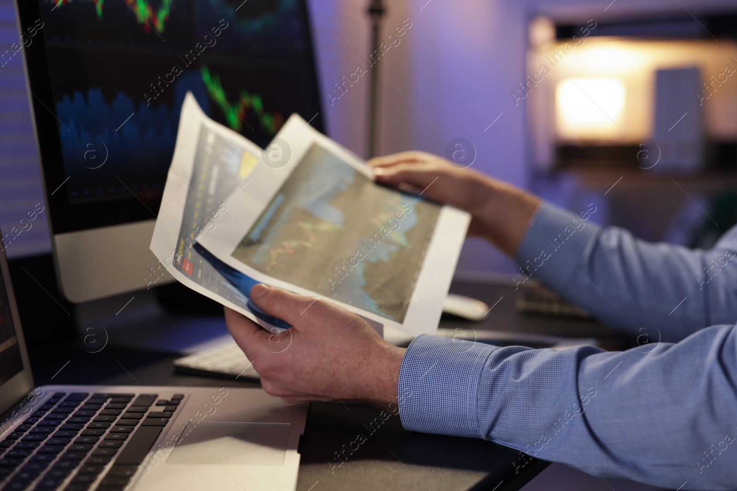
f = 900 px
Width across the stack of paper sheet, please. Roughly is fine. Tell me briefly.
The stack of paper sheet measures 8 inches across.

Distance of the computer mouse from the lens? Roughly is fine. Tell me briefly.
The range from the camera to the computer mouse is 43 inches.

Actual length of the stack of paper sheet, please. Roughly is fine. Tell me briefly.
Measured end to end, the stack of paper sheet is approximately 12 inches.

